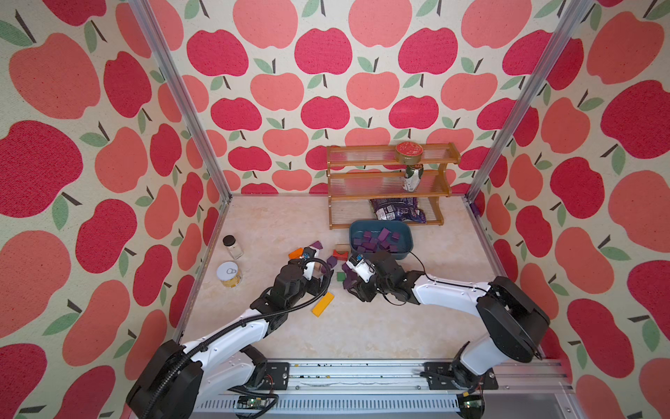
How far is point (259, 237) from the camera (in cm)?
108.3
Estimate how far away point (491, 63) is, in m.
0.839
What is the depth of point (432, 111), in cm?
96.6
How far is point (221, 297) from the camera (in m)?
0.916
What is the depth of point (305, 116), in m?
0.983
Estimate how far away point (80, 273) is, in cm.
55.0
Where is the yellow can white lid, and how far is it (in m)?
(228, 273), 0.910 m
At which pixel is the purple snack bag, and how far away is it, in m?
(384, 209), 1.085 m
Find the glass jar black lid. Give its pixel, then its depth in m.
(230, 241), 0.946 m
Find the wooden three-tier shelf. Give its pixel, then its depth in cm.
(366, 183), 121.1 cm
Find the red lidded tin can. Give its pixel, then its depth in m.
(410, 153), 0.904 m
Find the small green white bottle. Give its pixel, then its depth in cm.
(413, 174), 96.3 cm
